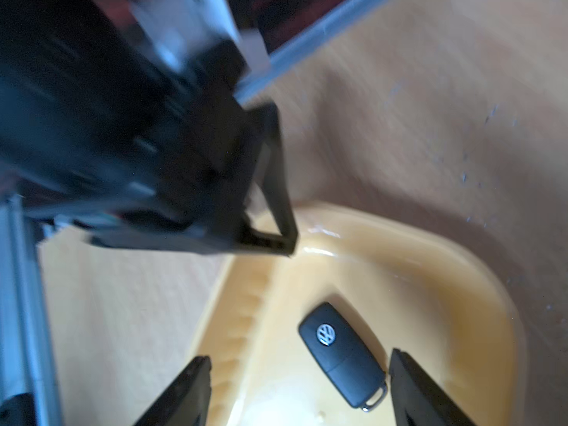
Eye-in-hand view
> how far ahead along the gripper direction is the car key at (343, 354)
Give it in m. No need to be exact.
0.06
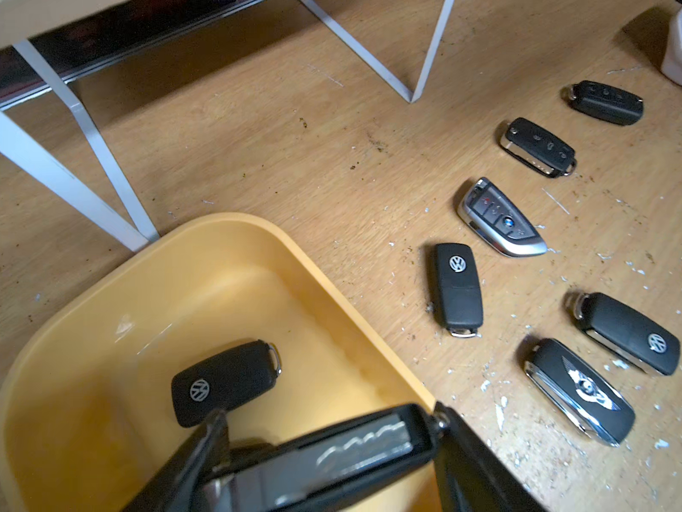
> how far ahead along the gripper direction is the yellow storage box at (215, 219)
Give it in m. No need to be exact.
0.10
